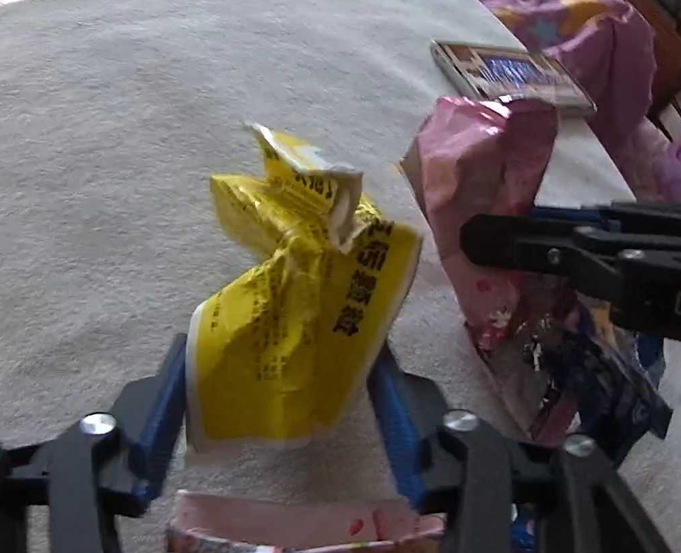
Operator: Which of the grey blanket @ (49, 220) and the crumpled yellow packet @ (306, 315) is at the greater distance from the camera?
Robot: My answer is the grey blanket.
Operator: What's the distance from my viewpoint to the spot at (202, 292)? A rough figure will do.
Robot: Looks like 15 centimeters.
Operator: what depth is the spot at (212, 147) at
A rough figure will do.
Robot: The depth is 18 centimeters.
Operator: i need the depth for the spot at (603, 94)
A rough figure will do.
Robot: I'd say 69 centimeters.
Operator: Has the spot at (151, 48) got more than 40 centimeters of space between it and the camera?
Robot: No.
